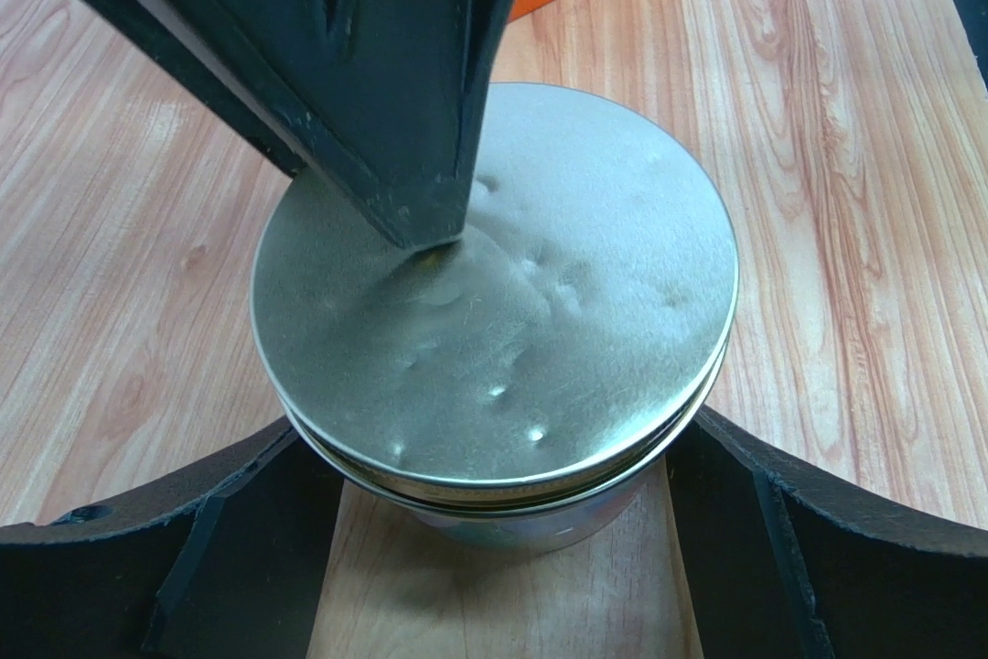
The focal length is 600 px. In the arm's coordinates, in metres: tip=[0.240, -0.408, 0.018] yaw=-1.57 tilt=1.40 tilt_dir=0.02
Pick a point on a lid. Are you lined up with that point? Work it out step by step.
Lid: pixel (485, 362)
Where the gripper would land, going straight down: (508, 410)
Gap right in the image ≈ 0.001 m
Gap up in the image ≈ -0.017 m (as if seen from straight overhead; perspective puts the point's pixel above the landing spot)
Image right, in the arm's axes = (cos(yaw), sin(yaw)) = (cos(-1.57), sin(-1.57)) = (0.001, -1.000)
Image up, in the arm's axes = (-sin(yaw), cos(yaw)) = (1.000, 0.001)
Move = gap right * image right + gap up * image up = 0.001 * (0.001, -1.000) + (-0.017) * (1.000, 0.001) = (-0.017, -0.001) m
Target = tip + move = (0.240, -0.408) + (-0.017, -0.001) = (0.223, -0.409) m
Distance to move = sqrt((-0.017)^2 + (-0.001)^2) = 0.017 m
Lined up (within 0.02 m)? 0.017 < 0.02, so yes
